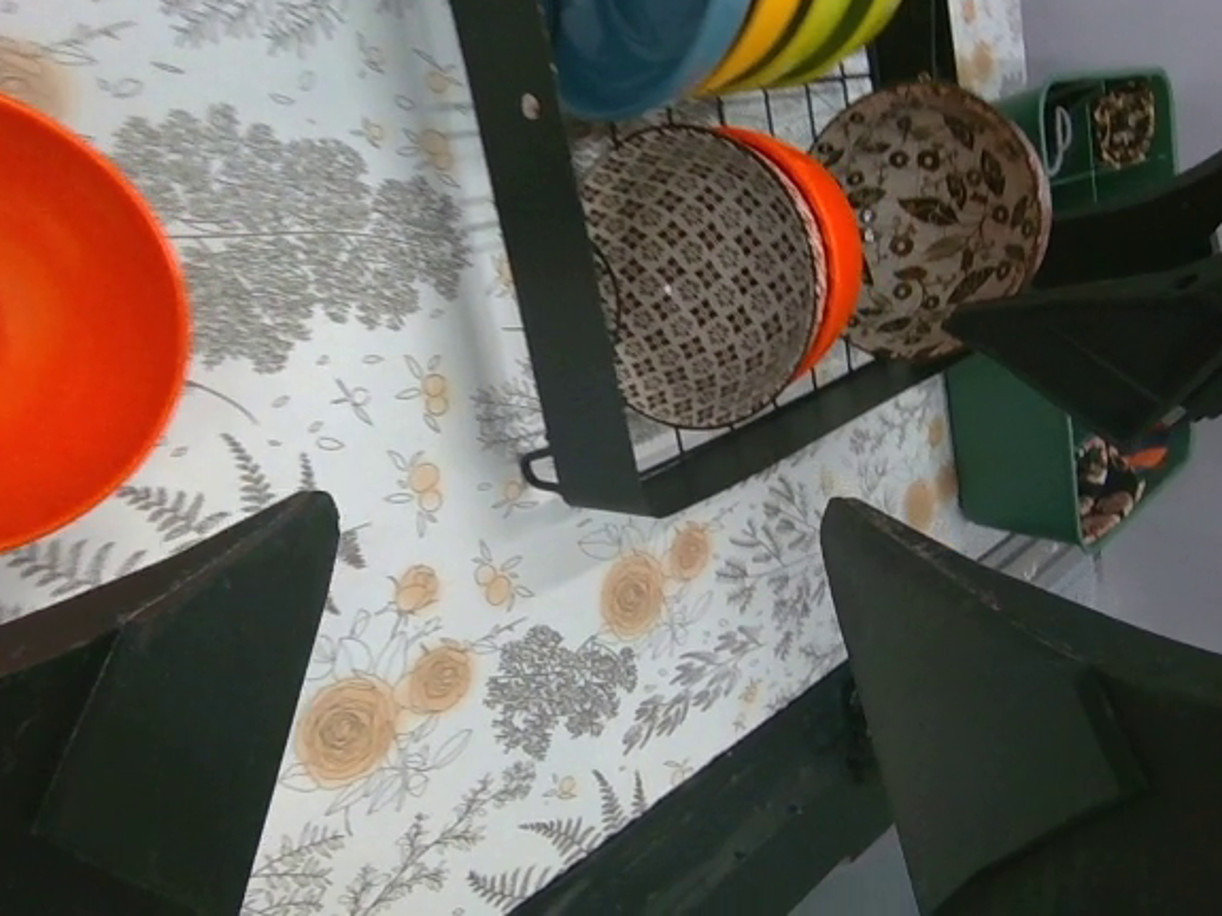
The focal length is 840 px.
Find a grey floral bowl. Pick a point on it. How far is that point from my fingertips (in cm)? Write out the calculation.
Where the fingertips would meet: pixel (577, 514), depth ≈ 14.9 cm
Grey floral bowl: pixel (713, 273), depth ≈ 32.8 cm
Ahead = object depth - fingertip depth = 32.8 - 14.9 = 17.9 cm
Right of the fingertips ≈ 5.2 cm
Down from the fingertips ≈ -7.3 cm
Distance = √(ahead² + right² + down²) = √(17.9² + 5.2² + (-7.3)²) = 20.0 cm
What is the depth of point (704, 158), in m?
0.306
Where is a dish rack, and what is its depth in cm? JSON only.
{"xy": [613, 460], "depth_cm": 30.3}
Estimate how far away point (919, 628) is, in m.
0.108
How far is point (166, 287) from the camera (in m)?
0.220
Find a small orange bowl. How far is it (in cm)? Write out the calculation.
Position in the image: (56, 319)
Opposite edges: (55, 124), (55, 528)
Apparent size = 528 - 124 = 404 px
Actual size ≈ 9.8 cm
Distance = focal length · actual size / apparent size = 840 · 9.8 / 404 = 20.4 cm
